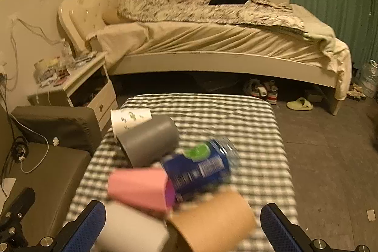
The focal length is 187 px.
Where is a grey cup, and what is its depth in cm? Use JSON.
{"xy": [151, 139], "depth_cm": 31.0}
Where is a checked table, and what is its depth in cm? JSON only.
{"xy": [260, 133], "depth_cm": 37.2}
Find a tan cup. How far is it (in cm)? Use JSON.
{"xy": [214, 227], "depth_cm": 18.2}
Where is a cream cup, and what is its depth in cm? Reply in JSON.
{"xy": [132, 237], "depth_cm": 18.9}
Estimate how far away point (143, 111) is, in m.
0.365
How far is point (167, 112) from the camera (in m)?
0.436
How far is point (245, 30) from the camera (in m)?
0.908
